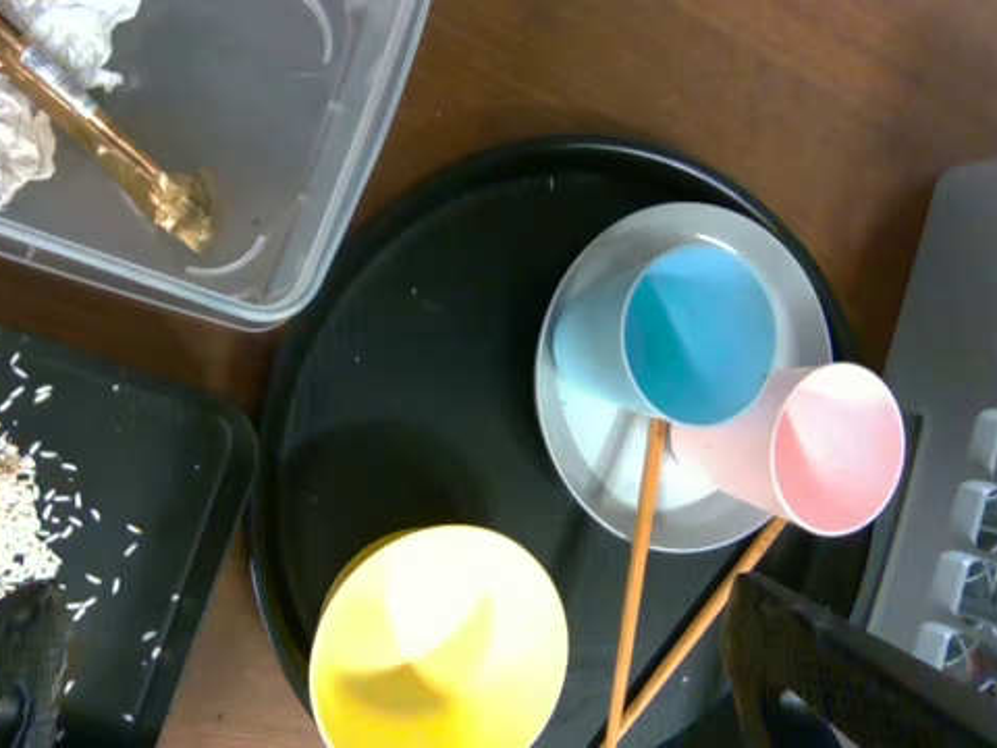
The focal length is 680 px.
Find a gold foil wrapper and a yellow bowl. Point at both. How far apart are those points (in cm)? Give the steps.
Gold foil wrapper: at (75, 113), depth ~ 25.9 cm
Yellow bowl: at (439, 643), depth ~ 34.2 cm
Offset in the image plane ~ 27.8 cm
Depth offset = 34.2 - 25.9 = 8.3 cm
Distance = sqrt(offset in the image plane**2 + depth offset**2) = sqrt(27.8**2 + 8.3**2) = 29.0 cm
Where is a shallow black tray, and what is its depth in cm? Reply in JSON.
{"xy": [403, 445], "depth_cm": 34.2}
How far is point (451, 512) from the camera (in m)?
0.35
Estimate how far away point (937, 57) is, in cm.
44.1
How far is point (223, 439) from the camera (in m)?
0.32
